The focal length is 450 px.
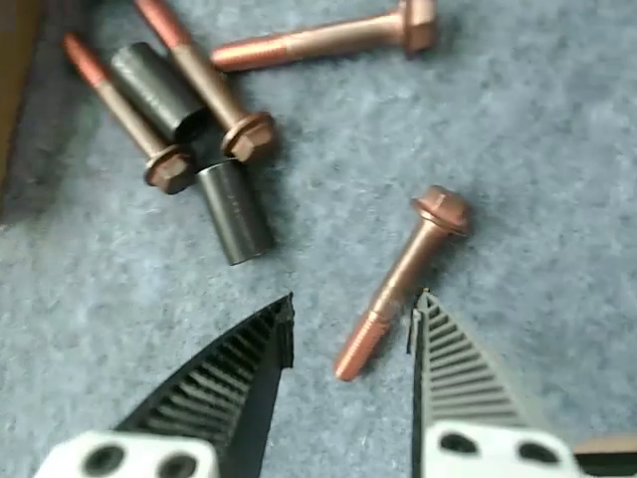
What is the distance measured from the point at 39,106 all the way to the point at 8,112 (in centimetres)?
1.1

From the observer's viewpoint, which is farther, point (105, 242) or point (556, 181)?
point (105, 242)

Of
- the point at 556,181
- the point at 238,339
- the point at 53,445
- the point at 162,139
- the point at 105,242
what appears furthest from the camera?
the point at 53,445

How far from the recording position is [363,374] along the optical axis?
0.164 metres

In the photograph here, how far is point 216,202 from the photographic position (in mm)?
152

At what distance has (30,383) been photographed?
203 mm

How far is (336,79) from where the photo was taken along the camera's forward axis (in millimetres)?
152

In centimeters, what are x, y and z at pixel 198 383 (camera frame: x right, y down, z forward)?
(-2.5, 3.0, 9.4)

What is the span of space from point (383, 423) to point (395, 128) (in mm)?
105

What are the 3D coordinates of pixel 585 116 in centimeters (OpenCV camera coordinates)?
(8.1, -3.7, 13.6)

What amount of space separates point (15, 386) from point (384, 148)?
0.196 m

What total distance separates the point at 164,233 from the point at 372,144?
8.7cm

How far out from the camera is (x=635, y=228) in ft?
0.450

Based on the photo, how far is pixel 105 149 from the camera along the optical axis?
0.177 m

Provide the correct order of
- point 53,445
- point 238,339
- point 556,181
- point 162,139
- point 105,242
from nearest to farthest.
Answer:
point 238,339
point 556,181
point 162,139
point 105,242
point 53,445

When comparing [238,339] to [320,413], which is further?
[320,413]

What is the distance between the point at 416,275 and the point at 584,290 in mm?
53

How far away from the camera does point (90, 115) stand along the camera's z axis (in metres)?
0.176

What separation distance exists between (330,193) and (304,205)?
0.011 metres

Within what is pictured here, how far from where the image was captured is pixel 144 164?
17.3 cm

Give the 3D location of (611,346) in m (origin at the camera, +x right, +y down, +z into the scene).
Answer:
(0.094, 0.034, 0.144)

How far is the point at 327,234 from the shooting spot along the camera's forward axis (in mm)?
160

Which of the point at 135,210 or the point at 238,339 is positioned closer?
the point at 238,339
